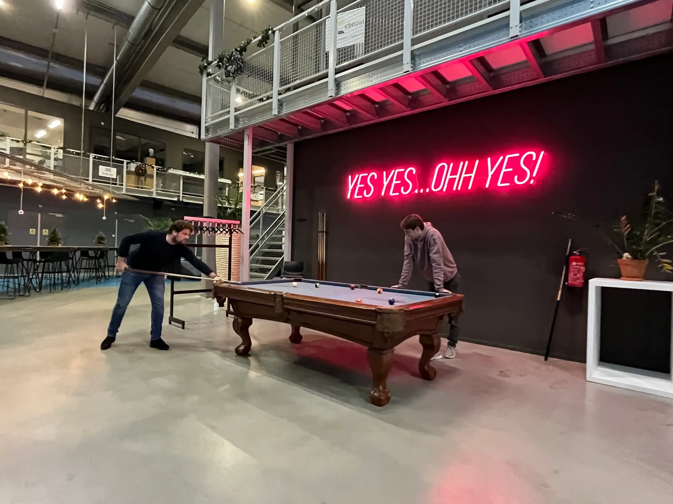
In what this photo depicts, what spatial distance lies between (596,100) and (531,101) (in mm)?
733

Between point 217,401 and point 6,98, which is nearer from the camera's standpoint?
point 217,401

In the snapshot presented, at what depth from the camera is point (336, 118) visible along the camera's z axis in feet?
21.3

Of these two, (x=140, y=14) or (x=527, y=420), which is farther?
(x=140, y=14)

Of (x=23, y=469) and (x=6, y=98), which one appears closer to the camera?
(x=23, y=469)

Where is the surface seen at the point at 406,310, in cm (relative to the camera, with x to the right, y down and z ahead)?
(55, 46, 280)

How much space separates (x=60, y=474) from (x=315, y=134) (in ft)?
20.6

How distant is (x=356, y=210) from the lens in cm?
676

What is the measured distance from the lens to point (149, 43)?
9.50 metres

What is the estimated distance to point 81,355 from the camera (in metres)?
4.31

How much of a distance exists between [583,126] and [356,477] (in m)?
4.68

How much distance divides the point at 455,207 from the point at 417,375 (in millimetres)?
2749

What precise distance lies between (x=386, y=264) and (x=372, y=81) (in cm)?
289

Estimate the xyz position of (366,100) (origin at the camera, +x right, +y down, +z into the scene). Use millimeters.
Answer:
(493, -2393, 5768)

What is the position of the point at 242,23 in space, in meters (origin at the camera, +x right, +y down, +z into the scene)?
(-2.55, -6.29, 10.16)

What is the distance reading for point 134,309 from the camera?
728 cm

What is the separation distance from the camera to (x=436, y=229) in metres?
5.38

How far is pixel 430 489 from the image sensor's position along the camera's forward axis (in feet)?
6.33

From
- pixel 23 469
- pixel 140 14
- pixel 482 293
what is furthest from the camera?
pixel 140 14

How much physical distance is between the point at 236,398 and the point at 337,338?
2325 millimetres

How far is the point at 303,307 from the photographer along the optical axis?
338 cm

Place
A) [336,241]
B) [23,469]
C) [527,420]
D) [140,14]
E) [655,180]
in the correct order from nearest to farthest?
1. [23,469]
2. [527,420]
3. [655,180]
4. [336,241]
5. [140,14]

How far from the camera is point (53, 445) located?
2372 mm
